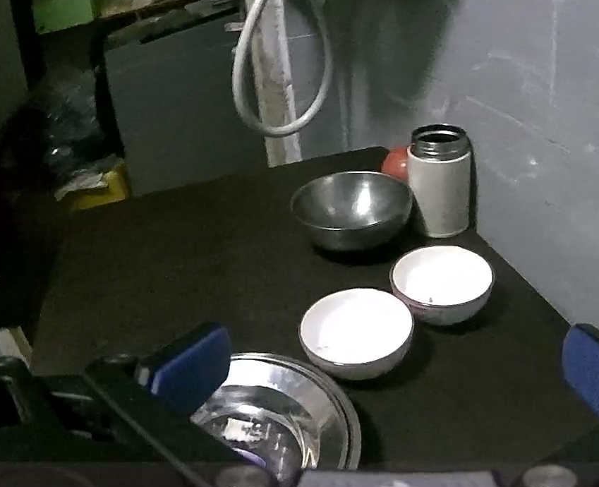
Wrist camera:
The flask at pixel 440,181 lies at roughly 51.2 cm from the camera.
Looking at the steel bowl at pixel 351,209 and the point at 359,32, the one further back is the point at 359,32.
